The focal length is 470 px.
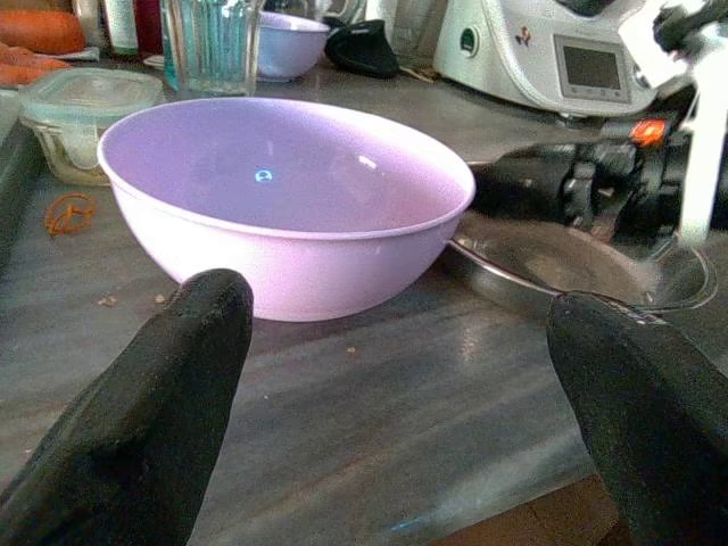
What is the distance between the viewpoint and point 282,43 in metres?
0.482

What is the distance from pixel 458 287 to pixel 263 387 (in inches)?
4.47

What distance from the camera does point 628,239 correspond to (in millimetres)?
241

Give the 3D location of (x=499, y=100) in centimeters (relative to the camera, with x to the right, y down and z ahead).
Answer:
(18.0, -23.3, 62.1)

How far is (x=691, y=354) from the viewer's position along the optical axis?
0.230 ft

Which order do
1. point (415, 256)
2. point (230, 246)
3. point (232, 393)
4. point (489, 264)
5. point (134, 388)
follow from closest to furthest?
point (134, 388) < point (232, 393) < point (230, 246) < point (415, 256) < point (489, 264)

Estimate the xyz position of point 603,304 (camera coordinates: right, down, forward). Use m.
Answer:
(0.045, 0.006, 0.088)

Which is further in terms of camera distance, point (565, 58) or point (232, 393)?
point (565, 58)

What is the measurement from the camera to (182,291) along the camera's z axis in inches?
3.36

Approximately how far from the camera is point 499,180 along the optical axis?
25.8 centimetres

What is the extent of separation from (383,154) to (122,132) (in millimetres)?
124

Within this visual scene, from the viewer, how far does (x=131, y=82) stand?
290 mm

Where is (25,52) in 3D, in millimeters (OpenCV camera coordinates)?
(-272, -176, 368)

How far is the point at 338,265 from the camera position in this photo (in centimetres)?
15.0

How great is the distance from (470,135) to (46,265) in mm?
393

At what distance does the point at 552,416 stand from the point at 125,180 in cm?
19.0

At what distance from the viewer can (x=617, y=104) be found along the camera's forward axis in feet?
1.957

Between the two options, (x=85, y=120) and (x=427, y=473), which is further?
(x=85, y=120)

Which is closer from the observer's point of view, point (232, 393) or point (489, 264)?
point (232, 393)

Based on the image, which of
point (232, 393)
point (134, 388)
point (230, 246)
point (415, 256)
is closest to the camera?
point (134, 388)

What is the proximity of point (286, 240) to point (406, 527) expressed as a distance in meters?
0.091

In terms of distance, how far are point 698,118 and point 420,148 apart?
0.120 meters

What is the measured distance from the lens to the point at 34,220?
224mm
